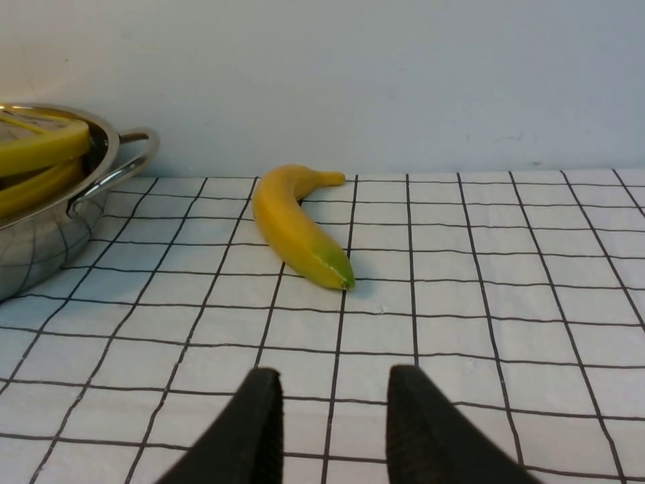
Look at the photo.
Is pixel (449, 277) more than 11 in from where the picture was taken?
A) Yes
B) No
A

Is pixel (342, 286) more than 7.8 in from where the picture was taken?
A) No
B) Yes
B

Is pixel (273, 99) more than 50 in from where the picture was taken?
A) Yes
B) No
B

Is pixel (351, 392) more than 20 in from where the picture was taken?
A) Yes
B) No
B

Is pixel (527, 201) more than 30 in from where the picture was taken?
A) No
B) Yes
A

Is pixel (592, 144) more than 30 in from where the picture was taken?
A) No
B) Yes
A

